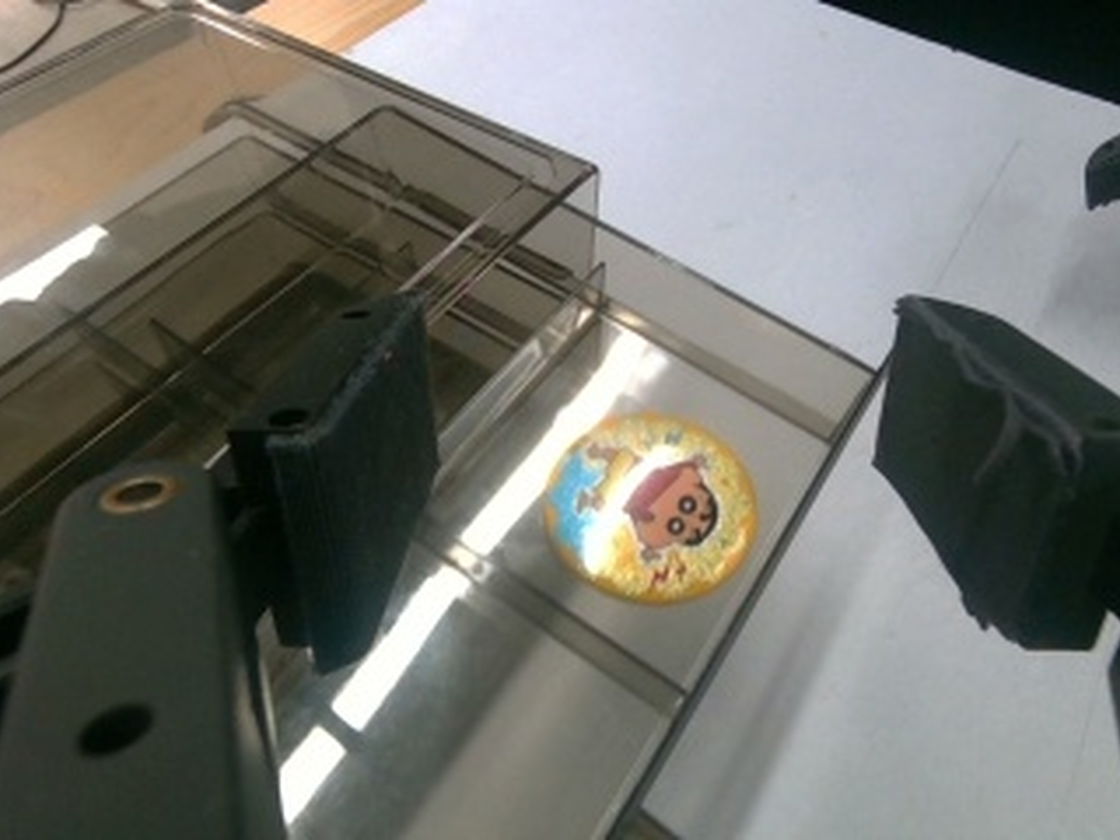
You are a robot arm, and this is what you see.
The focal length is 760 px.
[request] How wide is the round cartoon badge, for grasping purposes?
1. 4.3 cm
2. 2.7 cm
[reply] 1.
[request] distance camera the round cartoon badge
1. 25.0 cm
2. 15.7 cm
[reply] 2.
